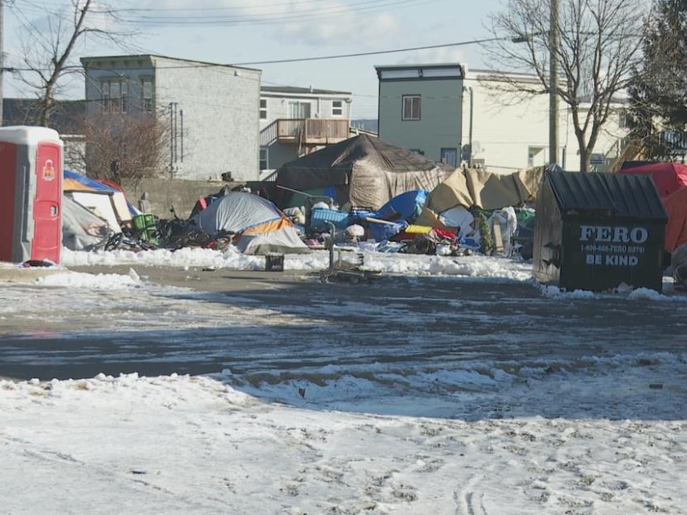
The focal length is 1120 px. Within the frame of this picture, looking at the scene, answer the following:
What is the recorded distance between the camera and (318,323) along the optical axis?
46.7ft

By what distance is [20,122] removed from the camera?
165 feet

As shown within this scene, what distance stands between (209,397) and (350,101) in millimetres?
64855

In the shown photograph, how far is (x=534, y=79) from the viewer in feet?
160

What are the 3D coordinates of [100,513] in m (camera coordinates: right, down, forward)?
(-1.19, 1.26, 5.54)

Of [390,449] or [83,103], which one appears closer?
[390,449]

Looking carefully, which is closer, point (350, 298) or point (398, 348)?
point (398, 348)

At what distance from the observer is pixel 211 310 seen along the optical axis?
15185mm

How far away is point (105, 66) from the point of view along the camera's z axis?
58436 mm

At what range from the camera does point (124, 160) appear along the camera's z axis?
1619 inches

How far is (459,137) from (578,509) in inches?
2302

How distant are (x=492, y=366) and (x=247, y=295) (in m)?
7.59

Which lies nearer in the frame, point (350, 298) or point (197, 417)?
point (197, 417)

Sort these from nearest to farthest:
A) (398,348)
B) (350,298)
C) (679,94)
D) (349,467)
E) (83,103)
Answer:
1. (349,467)
2. (398,348)
3. (350,298)
4. (679,94)
5. (83,103)

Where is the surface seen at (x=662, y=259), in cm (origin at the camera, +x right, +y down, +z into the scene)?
(550, 3, 1917)

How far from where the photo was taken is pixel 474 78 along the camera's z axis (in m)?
63.0

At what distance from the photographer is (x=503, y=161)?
66153mm

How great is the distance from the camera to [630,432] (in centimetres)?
788

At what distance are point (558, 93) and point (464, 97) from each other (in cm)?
2824

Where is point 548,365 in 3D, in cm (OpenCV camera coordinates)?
(199, 105, 1083)

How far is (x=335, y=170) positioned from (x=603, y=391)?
3010cm

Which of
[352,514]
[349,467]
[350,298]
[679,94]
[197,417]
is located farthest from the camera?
[679,94]

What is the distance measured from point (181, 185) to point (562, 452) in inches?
1249
